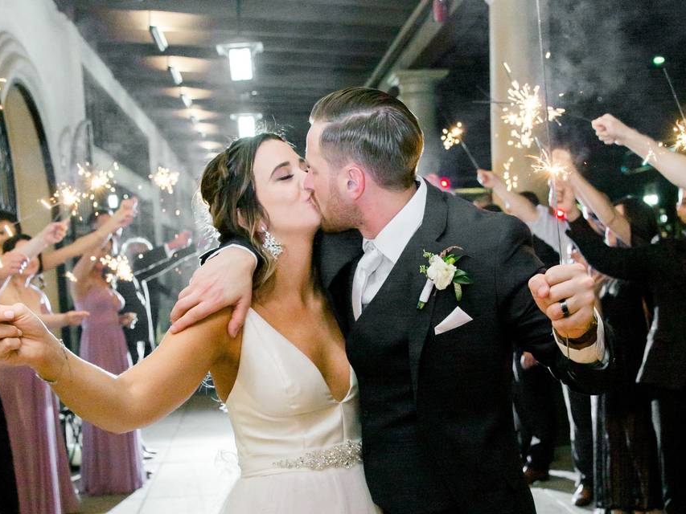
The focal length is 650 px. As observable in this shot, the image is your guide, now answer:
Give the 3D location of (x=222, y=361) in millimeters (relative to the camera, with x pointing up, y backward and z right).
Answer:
(-217, -1340, -251)

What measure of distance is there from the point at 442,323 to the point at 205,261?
1.74 ft

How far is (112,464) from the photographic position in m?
3.04

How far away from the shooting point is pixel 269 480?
4.32 feet

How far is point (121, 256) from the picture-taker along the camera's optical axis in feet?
9.97

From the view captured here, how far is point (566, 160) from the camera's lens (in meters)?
3.12

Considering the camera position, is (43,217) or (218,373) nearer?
(218,373)

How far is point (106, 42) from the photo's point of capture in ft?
10.2

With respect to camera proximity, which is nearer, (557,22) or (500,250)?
(500,250)

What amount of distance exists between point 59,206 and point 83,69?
0.68m

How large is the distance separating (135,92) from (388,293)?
7.87 feet

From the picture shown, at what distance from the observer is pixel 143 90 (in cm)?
318

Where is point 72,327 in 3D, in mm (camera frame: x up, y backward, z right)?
(-328, -2986, -1260)

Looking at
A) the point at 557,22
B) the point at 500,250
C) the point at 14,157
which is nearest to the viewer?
the point at 500,250

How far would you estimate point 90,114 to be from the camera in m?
3.04

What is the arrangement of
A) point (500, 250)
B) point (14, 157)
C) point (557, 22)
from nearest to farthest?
point (500, 250), point (14, 157), point (557, 22)

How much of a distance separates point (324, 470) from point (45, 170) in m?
2.17

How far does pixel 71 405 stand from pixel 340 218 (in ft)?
2.20

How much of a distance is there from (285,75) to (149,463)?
2.03 m

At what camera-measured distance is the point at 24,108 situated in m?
2.77

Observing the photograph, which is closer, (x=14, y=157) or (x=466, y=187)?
(x=14, y=157)

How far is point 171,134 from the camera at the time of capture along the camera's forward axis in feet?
10.0

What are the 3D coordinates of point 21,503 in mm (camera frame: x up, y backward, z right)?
(-1025, -2648, -1333)
